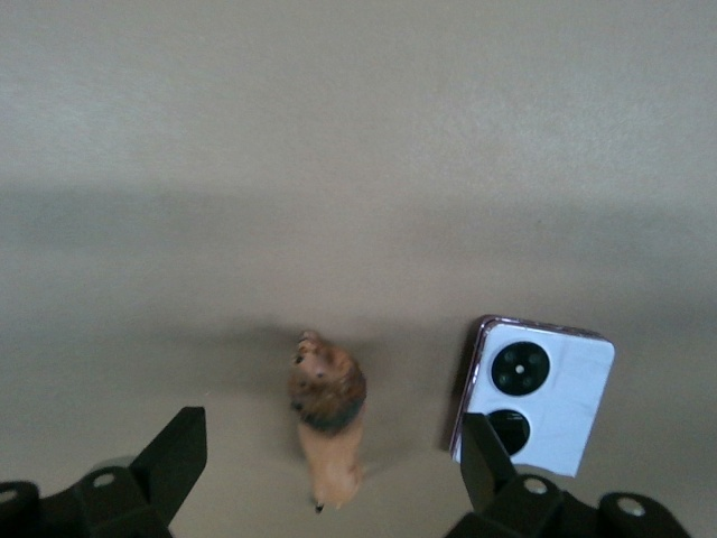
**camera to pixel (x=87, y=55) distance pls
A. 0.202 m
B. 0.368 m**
A. 0.202 m

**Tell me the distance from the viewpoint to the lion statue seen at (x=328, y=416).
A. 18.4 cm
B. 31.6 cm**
A. 18.4 cm

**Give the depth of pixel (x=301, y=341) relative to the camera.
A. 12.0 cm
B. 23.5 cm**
B. 23.5 cm

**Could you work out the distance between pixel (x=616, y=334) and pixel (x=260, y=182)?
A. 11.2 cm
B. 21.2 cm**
B. 21.2 cm

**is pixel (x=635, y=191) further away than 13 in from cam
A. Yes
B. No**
B. No

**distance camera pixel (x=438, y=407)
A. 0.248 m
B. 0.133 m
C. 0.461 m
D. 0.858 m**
A. 0.248 m

